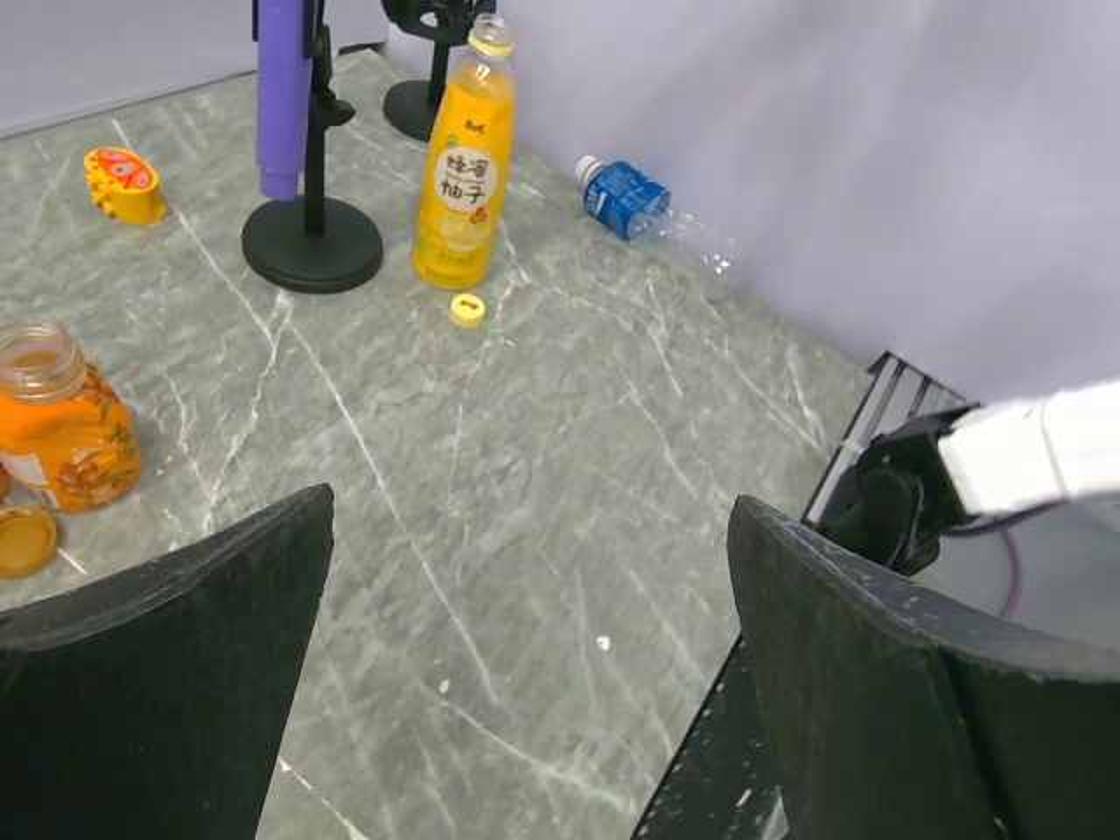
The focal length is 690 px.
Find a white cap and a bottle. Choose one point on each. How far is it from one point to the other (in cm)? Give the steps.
White cap: pixel (588, 167), depth ~ 74.3 cm
Bottle: pixel (473, 135), depth ~ 49.8 cm
Difference across the image ~ 11.8 cm
Depth difference = 74.3 - 49.8 = 24.5 cm
Straight-line distance = sqrt(difference across the image**2 + depth difference**2) = sqrt(11.8**2 + 24.5**2) = 27.2 cm
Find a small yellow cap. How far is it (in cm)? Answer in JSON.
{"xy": [468, 310], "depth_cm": 58.3}
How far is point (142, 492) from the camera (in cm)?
42.4
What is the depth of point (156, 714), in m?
0.084
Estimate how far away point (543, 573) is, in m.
0.463
